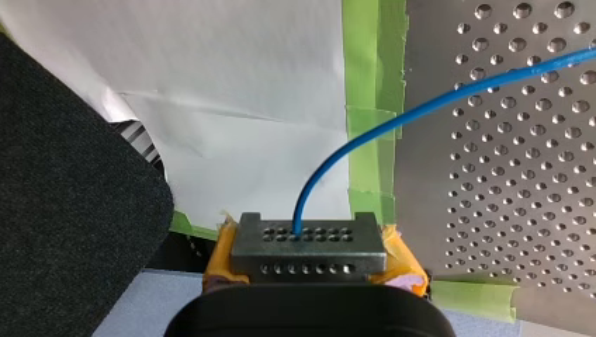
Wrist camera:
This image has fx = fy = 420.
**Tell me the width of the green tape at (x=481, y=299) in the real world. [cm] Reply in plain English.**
From the image, the width of the green tape at (x=481, y=299) is estimated at 3.2 cm.

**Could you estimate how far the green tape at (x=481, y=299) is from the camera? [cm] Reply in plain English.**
From the lens, the green tape at (x=481, y=299) is about 41.2 cm away.

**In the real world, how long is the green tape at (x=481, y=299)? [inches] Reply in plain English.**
The maximum extent of the green tape at (x=481, y=299) is roughly 2.9 in.

